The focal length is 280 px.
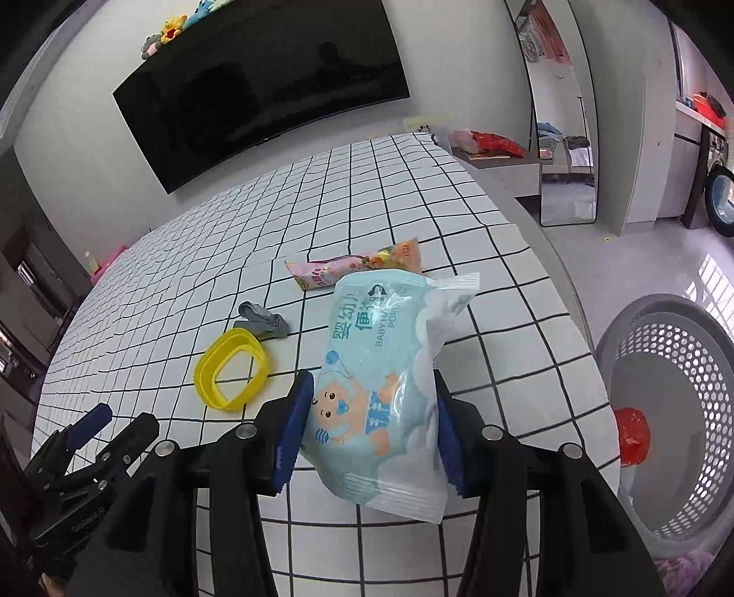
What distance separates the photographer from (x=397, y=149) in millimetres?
470

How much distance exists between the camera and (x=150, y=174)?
1.150 metres

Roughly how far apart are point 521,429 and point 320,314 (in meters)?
0.185

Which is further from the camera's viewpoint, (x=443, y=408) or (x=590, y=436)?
(x=590, y=436)

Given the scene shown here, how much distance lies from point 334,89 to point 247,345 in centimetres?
126.5

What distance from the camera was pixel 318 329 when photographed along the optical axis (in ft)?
0.779

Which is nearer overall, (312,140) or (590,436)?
(590,436)

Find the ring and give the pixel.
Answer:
(232,372)

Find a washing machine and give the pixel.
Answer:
(720, 198)

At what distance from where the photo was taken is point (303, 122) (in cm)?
108.7

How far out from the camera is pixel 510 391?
0.159m

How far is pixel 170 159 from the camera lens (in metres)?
1.082

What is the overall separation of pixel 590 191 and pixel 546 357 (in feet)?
5.373

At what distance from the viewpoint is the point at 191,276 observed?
1.231ft

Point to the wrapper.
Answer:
(358, 269)

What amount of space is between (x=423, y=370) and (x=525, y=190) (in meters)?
1.465

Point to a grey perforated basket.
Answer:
[679, 413]

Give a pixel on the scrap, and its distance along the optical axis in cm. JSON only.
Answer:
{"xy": [266, 319], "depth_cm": 24.5}

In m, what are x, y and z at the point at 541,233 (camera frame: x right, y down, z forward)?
(0.178, -0.083, 0.244)

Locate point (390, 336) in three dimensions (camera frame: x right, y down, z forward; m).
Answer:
(0.008, 0.008, 0.102)

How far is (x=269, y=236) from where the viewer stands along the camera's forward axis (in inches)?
14.62
